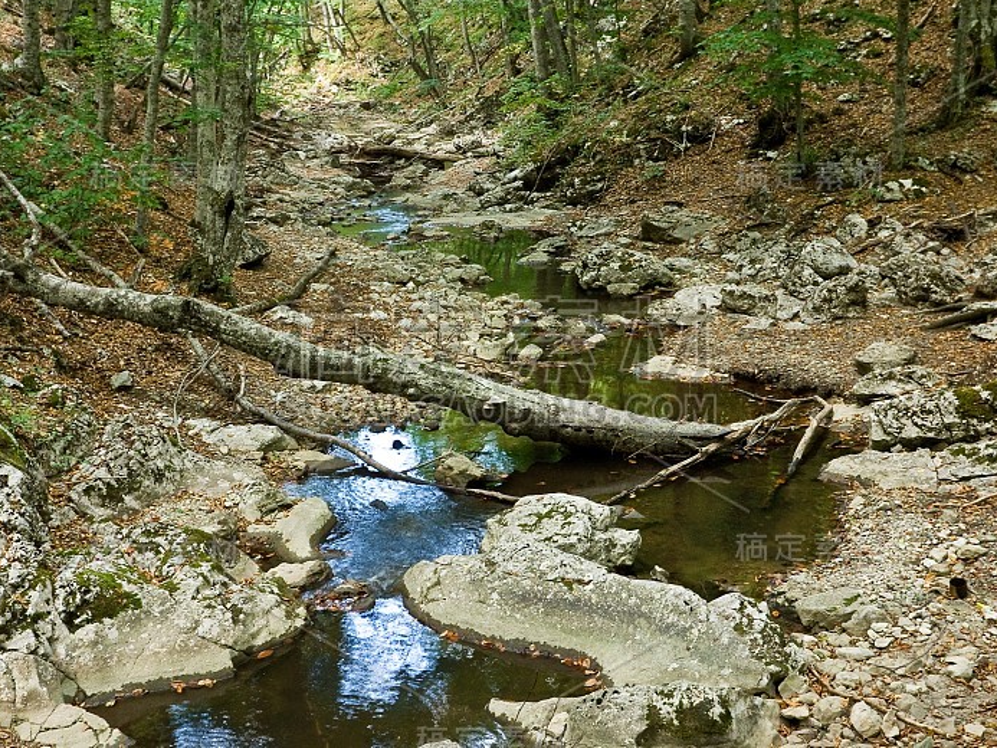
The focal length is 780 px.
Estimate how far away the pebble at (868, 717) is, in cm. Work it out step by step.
Opposite edges: (864, 702), (864, 738)
Real size ≈ 20.7 cm
Size in pixels = 738 − 702 = 36 px
Distance = focal length × real size / size in pixels = 780 × 20.7 / 36 = 448.5 cm
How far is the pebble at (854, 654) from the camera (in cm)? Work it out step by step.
Opposite edges: (835, 653), (874, 653)
Real size ≈ 26.0 cm
Size in pixels = 874 − 835 = 39 px
Distance = focal length × real size / size in pixels = 780 × 26.0 / 39 = 520.0 cm
